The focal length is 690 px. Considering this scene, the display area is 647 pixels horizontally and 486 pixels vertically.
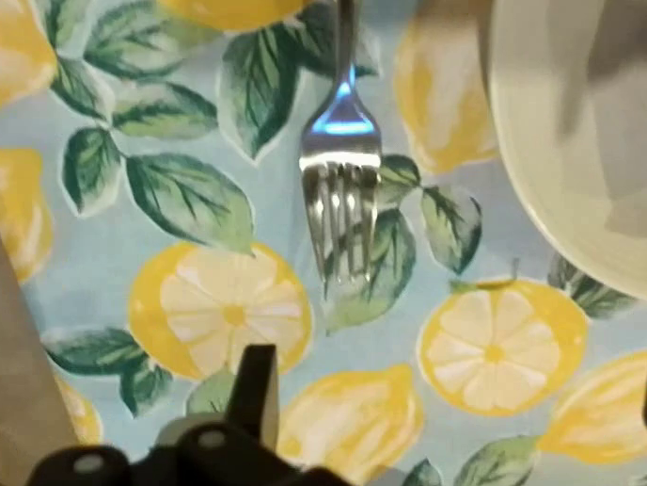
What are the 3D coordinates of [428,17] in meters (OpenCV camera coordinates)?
(0.035, -0.074, 0.231)

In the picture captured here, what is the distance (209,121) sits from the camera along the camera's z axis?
242mm

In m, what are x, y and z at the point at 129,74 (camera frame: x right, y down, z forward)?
(-0.065, -0.056, 0.235)

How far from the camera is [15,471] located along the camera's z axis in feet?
4.427

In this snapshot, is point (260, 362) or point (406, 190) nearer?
point (260, 362)

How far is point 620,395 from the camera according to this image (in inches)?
12.66

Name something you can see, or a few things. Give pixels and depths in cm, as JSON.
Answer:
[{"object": "white plate", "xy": [624, 252], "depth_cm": 25.7}, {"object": "lemon-print tablecloth", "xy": [347, 424], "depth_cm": 31.9}, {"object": "fork", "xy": [342, 131], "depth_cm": 24.4}]

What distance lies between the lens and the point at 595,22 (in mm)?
225

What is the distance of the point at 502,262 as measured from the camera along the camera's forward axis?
0.280 metres

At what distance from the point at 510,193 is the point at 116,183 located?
14.7 cm

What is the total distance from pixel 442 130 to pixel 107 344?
16.1 cm

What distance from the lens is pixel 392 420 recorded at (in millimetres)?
320

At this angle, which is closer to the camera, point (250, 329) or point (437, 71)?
point (437, 71)

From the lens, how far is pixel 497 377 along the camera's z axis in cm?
31.1

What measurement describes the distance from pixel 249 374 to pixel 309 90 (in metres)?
0.130

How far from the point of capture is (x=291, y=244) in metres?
0.270

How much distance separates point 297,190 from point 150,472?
0.159 meters
